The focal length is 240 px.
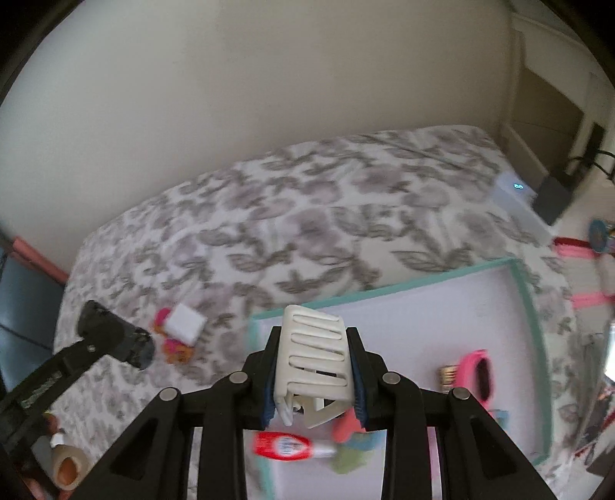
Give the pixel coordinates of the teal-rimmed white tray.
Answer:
(534, 319)

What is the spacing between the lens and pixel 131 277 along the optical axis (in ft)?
1.22

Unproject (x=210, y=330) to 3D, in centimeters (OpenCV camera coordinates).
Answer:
(-12.8, 7.6, 27.4)

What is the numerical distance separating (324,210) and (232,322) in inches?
6.97

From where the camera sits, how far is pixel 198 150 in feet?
1.36

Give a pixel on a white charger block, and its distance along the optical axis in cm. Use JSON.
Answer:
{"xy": [186, 322], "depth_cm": 25.0}

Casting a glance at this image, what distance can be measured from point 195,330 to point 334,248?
7.63 inches

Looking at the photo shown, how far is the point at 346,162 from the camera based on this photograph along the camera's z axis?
33.4 centimetres

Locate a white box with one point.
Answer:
[515, 192]

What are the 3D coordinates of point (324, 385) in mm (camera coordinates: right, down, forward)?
(5, 43, 83)

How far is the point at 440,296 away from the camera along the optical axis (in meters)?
0.22

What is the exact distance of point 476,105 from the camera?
0.976 ft

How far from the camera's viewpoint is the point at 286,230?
29.9 cm

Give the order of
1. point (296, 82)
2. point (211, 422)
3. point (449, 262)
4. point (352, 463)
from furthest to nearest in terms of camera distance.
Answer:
point (296, 82)
point (449, 262)
point (352, 463)
point (211, 422)

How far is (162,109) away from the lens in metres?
0.32

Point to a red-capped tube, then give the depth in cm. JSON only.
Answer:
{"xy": [286, 446], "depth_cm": 16.2}

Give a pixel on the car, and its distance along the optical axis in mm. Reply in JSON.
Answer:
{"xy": [115, 340], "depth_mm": 118}

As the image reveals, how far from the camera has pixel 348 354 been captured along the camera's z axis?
0.10 metres

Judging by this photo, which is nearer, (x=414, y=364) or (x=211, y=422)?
(x=211, y=422)

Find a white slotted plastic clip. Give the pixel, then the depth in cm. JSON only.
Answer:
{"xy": [313, 362], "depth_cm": 9.1}

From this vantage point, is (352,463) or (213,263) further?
(213,263)

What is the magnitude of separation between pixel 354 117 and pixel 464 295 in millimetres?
356

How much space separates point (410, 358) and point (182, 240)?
0.38 m
